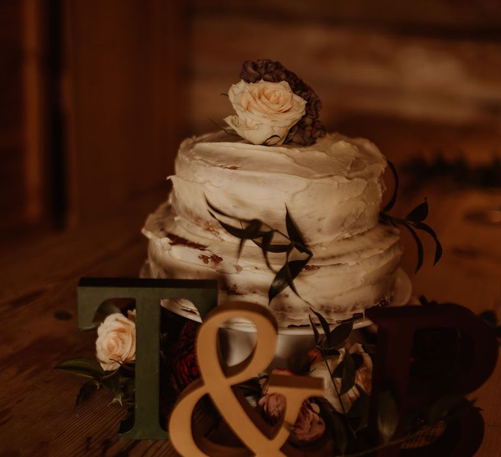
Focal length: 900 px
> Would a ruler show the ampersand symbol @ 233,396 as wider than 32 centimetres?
No.
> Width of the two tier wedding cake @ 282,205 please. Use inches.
Approximately 9.4 inches.
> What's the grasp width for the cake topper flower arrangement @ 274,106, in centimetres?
Approximately 9.8 centimetres.
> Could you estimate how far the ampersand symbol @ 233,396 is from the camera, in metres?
Approximately 0.769 metres.
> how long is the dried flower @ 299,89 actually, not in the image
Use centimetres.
Approximately 9.7 centimetres.
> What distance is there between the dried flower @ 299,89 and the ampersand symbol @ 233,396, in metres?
Approximately 0.308 metres.
